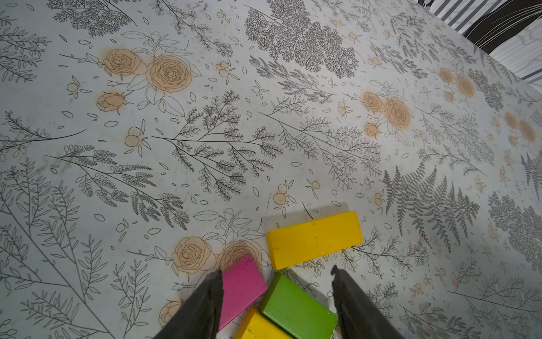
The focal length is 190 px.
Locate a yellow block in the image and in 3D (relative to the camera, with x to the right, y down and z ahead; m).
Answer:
(313,238), at (0.036, 0.057, 0.170)

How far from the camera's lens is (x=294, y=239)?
16.6 centimetres

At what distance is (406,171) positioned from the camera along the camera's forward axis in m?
0.237

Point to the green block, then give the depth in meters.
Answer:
(296, 308), 0.154 meters

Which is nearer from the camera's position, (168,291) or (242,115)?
(168,291)

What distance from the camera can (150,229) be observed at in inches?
5.93

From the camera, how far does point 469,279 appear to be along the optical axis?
0.222 meters

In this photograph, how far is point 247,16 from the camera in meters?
0.226

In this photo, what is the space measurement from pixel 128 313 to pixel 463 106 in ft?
1.557

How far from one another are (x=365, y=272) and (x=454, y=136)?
23.9 cm

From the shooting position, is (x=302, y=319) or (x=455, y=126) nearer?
(x=302, y=319)

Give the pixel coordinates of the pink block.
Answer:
(240, 286)

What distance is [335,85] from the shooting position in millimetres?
238

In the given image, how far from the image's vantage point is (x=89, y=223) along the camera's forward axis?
0.141 meters

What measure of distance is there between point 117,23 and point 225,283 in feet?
0.792

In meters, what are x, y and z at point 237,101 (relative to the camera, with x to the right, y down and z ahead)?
(-0.037, -0.066, 0.197)

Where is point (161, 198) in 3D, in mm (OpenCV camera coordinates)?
(-93, 22, 158)

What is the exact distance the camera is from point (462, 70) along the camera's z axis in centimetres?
32.2

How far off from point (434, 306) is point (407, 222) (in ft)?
0.271

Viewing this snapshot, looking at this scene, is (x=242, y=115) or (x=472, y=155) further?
(x=472, y=155)
